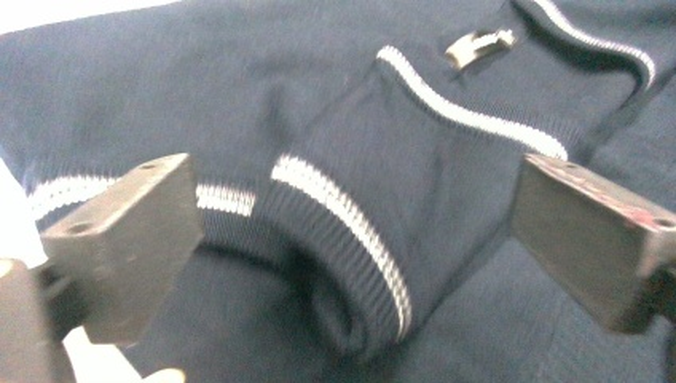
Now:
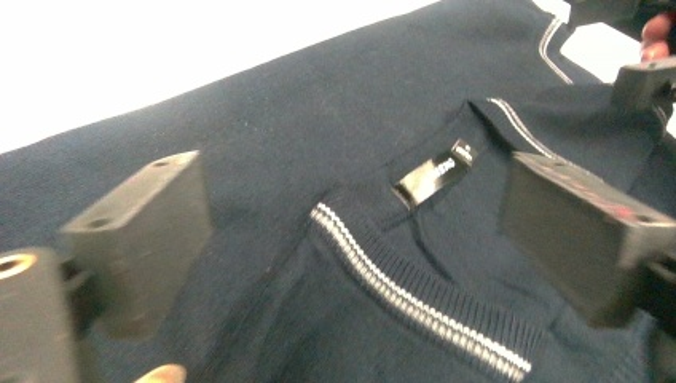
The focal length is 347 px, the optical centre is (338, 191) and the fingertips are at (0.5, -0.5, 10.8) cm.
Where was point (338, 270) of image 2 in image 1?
[401, 91]
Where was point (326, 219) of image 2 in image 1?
[391, 55]
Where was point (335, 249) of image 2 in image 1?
[397, 81]
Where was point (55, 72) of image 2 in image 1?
out of view
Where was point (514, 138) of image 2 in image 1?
[552, 29]
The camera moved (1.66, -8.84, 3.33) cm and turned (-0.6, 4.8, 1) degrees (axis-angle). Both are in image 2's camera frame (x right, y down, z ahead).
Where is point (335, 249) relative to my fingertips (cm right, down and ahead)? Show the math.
In image 1: (397, 81)
Lens distortion: small
Without the rotation = (397, 81) rotated by (0.6, -4.8, -1) degrees = (366, 77)
Parallax in y = 77 - 249 = -172 px
Pixels from centre = 77 - 191 = -114 px
Depth = (focal length × move down - pixels from centre × move ahead) / parallax = (347 × (-8.84) - (-114) × 3.33) / (-172) = (-3067.48 - (-379.62)) / (-172) = -2687.86 / (-172) = 15.6 cm
Right of the camera = (x - centre x) × depth / focal length = (335 - 338) × 15.6 / 347 = -0.1 cm
Down from the camera = (y - centre y) × depth / focal length = (249 - 191) × 15.6 / 347 = 2.6 cm
Offset = (right, down, depth) - fingertips = (-0.1, 2.6, 15.6) - (0.5, -0.5, 10.8) = (-0.6, 3.1, 4.8) cm
Between the fingers? no
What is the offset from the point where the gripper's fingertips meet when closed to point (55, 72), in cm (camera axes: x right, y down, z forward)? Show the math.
In image 1: out of view, so can't triangulate
Estimated depth ≈ 20.0 cm
Right of the camera ≈ -16.5 cm
Down from the camera ≈ -6.9 cm
Offset = (right, down, depth) - fingertips = (-16.5, -6.9, 20.0) - (0.5, -0.5, 10.8) = (-17.0, -6.4, 9.2) cm
Between the fingers? no
